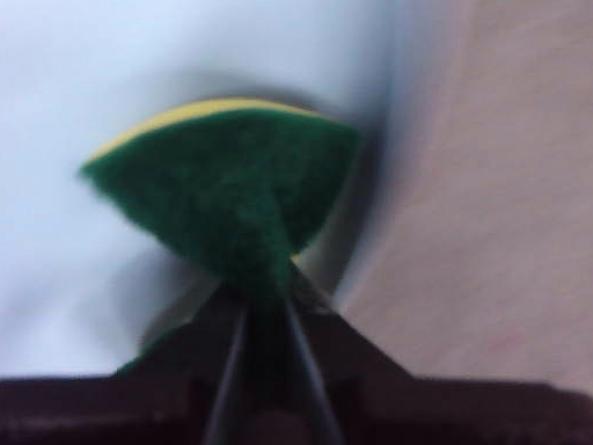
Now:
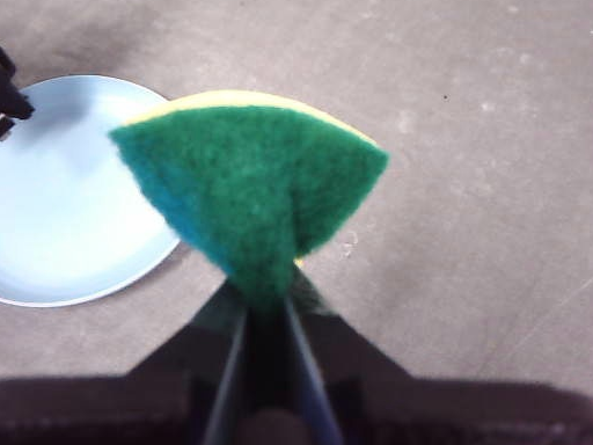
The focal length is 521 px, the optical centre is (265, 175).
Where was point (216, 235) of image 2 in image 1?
moved
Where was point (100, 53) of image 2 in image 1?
out of view
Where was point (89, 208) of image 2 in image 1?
out of view
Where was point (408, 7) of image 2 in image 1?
out of view
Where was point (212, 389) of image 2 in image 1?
on the gripper
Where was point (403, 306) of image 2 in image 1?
[400, 211]
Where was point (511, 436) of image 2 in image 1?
on the gripper
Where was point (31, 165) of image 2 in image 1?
out of view
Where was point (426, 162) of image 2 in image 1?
[446, 7]
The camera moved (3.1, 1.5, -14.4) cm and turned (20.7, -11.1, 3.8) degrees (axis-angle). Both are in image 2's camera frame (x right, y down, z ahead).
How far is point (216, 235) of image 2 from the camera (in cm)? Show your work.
In image 1: it moved, so can't triangulate
Depth ≈ 10.5 cm
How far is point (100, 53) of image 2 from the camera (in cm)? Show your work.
In image 1: out of view, so can't triangulate
Depth ≈ 49.5 cm
